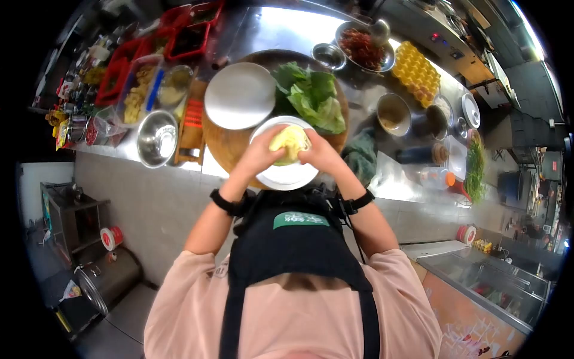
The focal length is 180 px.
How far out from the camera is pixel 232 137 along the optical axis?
53.5 centimetres

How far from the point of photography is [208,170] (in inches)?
24.55

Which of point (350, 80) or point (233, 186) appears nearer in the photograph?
point (233, 186)

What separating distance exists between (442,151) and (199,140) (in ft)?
2.740

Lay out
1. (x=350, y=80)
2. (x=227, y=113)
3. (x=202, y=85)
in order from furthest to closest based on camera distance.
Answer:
1. (x=350, y=80)
2. (x=202, y=85)
3. (x=227, y=113)

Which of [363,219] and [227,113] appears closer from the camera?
[363,219]

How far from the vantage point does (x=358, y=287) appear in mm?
220

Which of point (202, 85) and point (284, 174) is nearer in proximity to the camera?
point (284, 174)

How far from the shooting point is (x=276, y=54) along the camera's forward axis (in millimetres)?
521

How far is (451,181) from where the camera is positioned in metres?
0.562

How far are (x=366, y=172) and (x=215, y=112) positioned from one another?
0.536 metres

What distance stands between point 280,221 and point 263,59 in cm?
52.3

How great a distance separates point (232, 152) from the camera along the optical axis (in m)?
0.528

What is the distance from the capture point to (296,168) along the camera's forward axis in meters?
0.517

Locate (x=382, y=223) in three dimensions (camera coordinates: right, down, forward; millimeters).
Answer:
(183, 94, 358)

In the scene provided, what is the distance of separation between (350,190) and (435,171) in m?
0.559

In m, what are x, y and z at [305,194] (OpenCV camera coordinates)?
(0.022, 0.045, 0.531)

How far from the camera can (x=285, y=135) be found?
39.1 cm

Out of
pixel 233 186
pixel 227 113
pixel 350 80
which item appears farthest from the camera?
pixel 350 80

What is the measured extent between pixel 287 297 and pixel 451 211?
9.618ft

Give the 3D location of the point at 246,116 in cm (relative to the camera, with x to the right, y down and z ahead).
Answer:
(-14.5, -17.9, 48.9)

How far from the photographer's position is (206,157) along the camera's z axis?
64.5 centimetres

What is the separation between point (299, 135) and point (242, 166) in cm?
14.7
